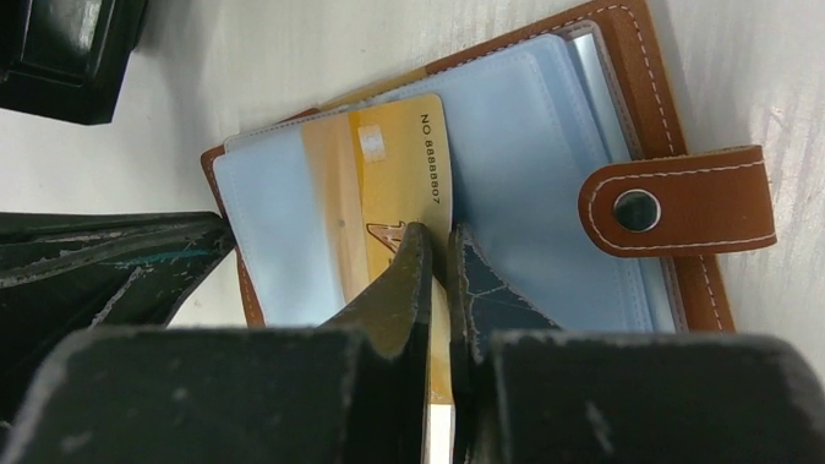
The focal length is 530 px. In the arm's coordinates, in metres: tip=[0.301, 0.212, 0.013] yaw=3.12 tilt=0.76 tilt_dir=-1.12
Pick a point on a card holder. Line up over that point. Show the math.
Card holder: at (704, 228)
Where the gripper would land: (455, 221)
Gap right in the image ≈ 0.066 m
Gap up in the image ≈ 0.012 m
Image right, in the arm's axes = (cos(yaw), sin(yaw)) = (cos(3.12), sin(3.12)) = (-1.000, 0.022)
Image up, in the arm's axes = (-sin(yaw), cos(yaw)) = (-0.022, -1.000)
Move = gap right · image right + gap up · image up = 0.066 · (-1.000, 0.022) + 0.012 · (-0.022, -1.000) = (-0.066, -0.011) m
Target = tip + move = (0.301, 0.212) + (-0.066, -0.011) = (0.235, 0.201) m
Length of the move = √((-0.066)² + (-0.011)²) = 0.067 m
Lined up already (within 0.02 m)? 0.067 ≥ 0.02, so no
